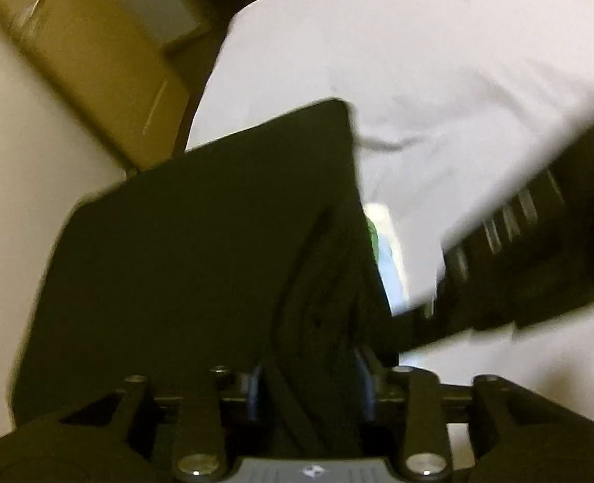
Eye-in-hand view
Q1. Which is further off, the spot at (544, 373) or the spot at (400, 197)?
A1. The spot at (400, 197)

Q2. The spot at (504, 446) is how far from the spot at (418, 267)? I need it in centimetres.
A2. Approx. 30.5 cm

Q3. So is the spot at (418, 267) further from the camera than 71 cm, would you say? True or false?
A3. False

